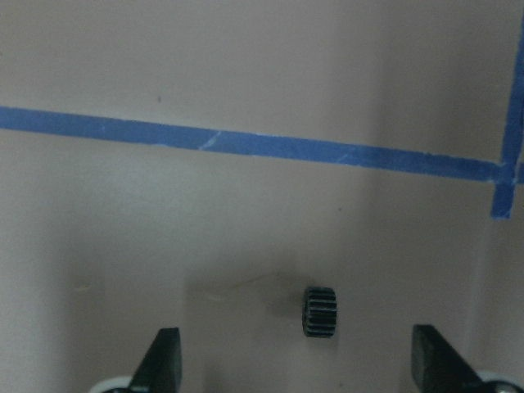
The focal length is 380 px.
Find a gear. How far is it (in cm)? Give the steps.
Pixel: (319, 311)
Endpoints: (318, 337), (321, 287)
Apparent span = √((321 - 318)² + (337 - 287)²) = 50 px
Real span ≈ 2.2 cm
Depth = focal length × real span / apparent span = 380 × 2.2 / 50 = 16.7 cm
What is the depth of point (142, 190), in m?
0.17
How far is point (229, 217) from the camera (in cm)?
17.5
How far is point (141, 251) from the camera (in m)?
0.17
